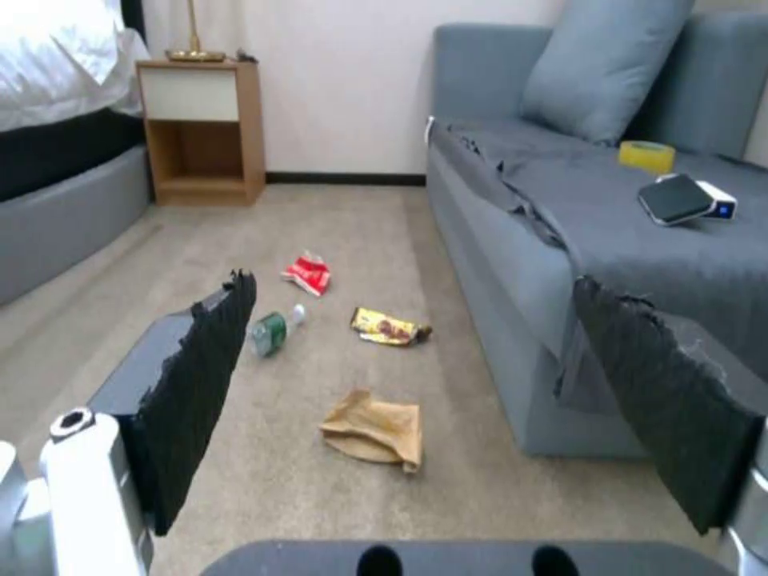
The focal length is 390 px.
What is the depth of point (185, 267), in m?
1.231
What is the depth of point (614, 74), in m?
1.166
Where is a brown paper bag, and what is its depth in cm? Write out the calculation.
Location: (374, 430)
Opposite edges: (327, 414), (421, 441)
Apparent span = sqrt((421 - 327)^2 + (441 - 414)^2) = 98 px
Real span ≈ 17.6 cm
Distance from the camera = focal length * real span / apparent span = 390 * 17.6 / 98 = 70.0 cm
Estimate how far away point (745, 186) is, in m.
0.846
